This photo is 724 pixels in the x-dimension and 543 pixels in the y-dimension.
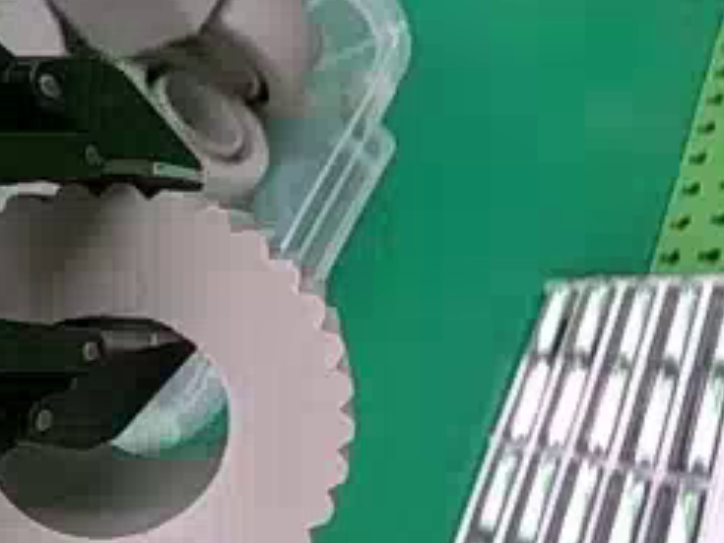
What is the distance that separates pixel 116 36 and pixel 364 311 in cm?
26.9

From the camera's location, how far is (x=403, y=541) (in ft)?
1.726

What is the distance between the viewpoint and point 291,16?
14.68 inches

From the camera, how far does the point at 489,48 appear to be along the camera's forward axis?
0.604 meters

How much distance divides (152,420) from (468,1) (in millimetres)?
480

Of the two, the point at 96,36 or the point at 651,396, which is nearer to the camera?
the point at 96,36

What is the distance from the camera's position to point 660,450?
438mm

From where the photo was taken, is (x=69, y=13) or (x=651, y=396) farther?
(x=651, y=396)

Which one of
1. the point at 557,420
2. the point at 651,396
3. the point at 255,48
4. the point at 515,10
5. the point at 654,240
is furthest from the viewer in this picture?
the point at 654,240

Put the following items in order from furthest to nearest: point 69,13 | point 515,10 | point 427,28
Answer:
point 515,10, point 427,28, point 69,13

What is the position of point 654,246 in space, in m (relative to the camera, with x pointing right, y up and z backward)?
(0.354, 0.030, -0.731)

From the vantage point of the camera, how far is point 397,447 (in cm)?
52.8

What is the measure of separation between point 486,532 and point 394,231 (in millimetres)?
261

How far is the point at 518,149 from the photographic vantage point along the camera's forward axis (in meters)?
0.619

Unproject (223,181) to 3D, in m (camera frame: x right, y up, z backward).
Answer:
(-0.073, 0.049, -0.359)

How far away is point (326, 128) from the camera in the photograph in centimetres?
37.2

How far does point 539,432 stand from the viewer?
536 mm

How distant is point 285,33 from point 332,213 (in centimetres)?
11.2

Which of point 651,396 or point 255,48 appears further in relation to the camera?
point 651,396

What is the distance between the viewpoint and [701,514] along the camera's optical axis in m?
0.391

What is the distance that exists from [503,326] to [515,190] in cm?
13.4

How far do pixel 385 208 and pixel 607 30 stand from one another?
390mm

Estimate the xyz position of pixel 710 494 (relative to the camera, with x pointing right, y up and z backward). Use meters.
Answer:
(0.230, -0.148, -0.395)
